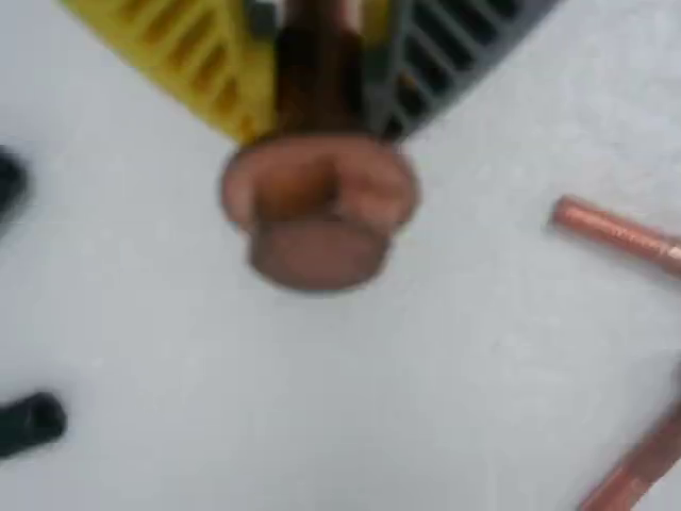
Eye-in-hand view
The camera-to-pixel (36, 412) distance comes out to 9.0 inches.
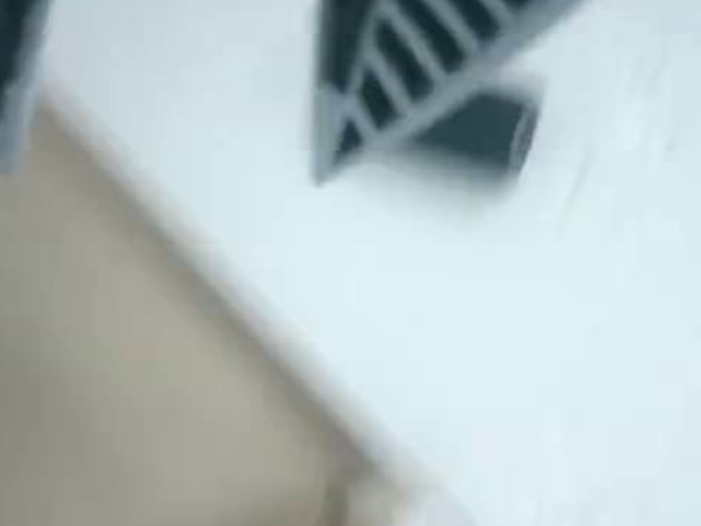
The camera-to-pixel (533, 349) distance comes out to 10.7 inches.
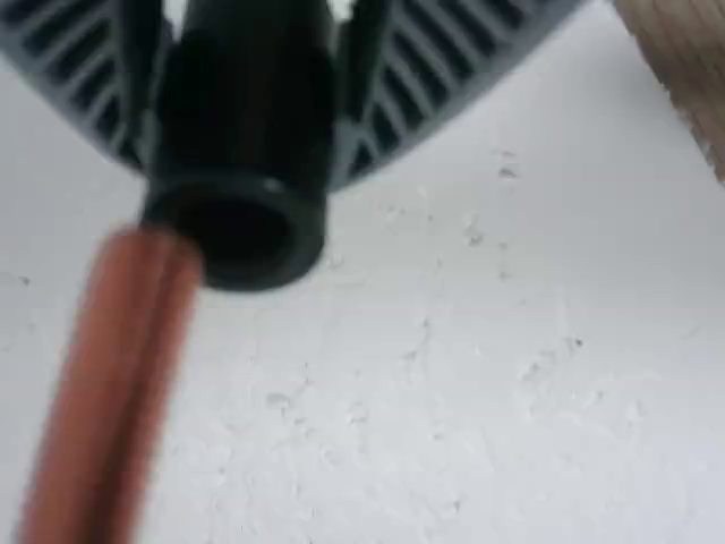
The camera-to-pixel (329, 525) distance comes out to 7.9 inches.
